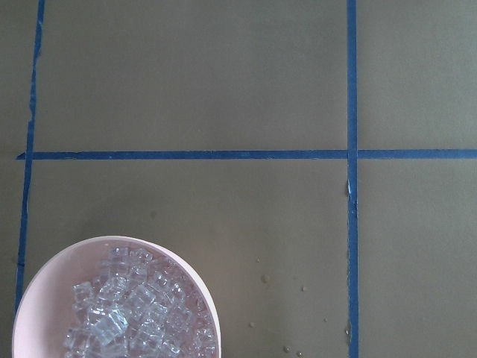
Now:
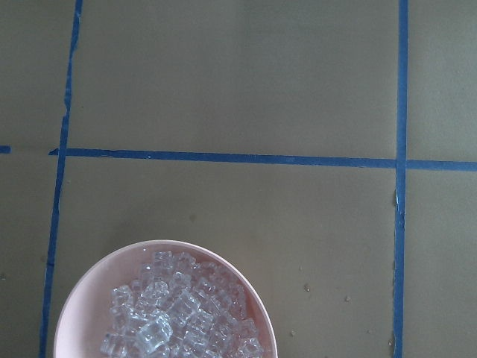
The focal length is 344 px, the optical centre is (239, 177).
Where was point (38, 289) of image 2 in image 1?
[10, 289]
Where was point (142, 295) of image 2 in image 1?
[101, 291]
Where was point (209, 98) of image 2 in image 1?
[166, 97]
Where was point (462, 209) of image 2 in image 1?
[413, 197]
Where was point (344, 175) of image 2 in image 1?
[298, 168]
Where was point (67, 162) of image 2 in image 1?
[34, 165]
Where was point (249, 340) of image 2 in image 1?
[203, 331]
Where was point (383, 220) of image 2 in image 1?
[336, 210]
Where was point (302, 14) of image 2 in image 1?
[253, 11]
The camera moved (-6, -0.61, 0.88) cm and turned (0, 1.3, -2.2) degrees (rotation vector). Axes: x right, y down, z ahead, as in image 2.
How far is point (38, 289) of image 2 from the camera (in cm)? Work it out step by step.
Match in image 1: (10, 289)
Lens distortion: small
Corrected for the turn = (10, 289) rotated by (0, -1.3, 2.2) degrees = (-6, 282)
Disparity in x = -6 - 38 = -44 px
Pixels from centre = -6 - 239 = -245 px
Depth = (focal length · move right - pixels from centre · move ahead) / disparity = (344 · (-6) - (-245) · 0.88) / (-44) = (-2064 - (-215.6)) / (-44) = -1848.4 / (-44) = 42.0 cm
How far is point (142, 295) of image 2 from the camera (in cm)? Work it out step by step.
Match in image 1: (101, 291)
Lens distortion: small
Corrected for the turn = (101, 291) rotated by (0, -1.3, 2.2) degrees = (88, 287)
Disparity in x = 88 - 142 = -54 px
Pixels from centre = 88 - 239 = -151 px
Depth = (focal length · move right - pixels from centre · move ahead) / disparity = (344 · (-6) - (-151) · 0.88) / (-54) = (-2064 - (-132.88)) / (-54) = -1931.12 / (-54) = 35.8 cm
